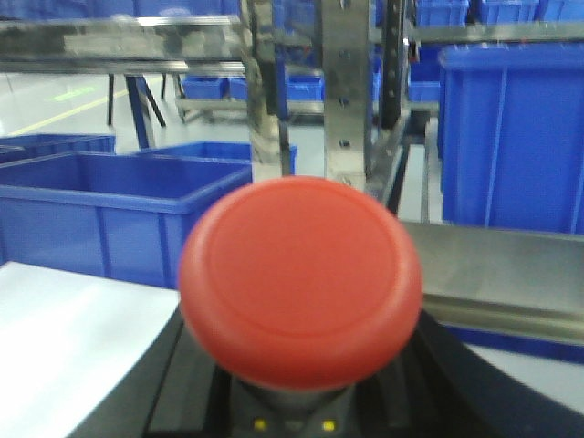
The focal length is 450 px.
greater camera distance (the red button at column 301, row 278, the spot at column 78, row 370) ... spot at column 78, row 370
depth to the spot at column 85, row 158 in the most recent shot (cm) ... 102.3
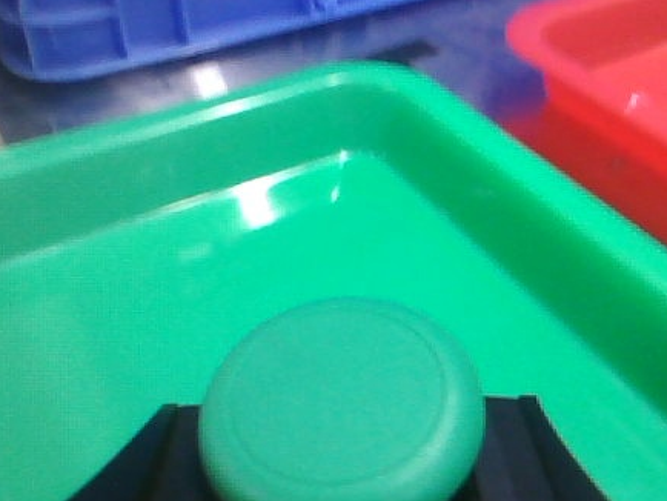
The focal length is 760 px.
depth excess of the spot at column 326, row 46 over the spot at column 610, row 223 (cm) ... 14.9
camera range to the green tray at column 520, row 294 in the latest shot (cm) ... 23.9
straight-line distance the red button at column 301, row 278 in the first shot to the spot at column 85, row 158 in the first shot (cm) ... 106.0
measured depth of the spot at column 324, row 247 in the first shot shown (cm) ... 7.8
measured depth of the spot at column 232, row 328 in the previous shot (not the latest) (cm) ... 6.9
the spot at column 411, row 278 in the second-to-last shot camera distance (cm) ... 7.5
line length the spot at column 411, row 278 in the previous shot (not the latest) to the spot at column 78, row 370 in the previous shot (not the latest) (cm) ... 52.1
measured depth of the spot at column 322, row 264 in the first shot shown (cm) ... 7.6
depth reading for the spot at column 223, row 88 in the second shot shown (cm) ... 34.1
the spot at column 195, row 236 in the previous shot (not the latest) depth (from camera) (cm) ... 8.0
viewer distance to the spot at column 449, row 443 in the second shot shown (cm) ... 9.1
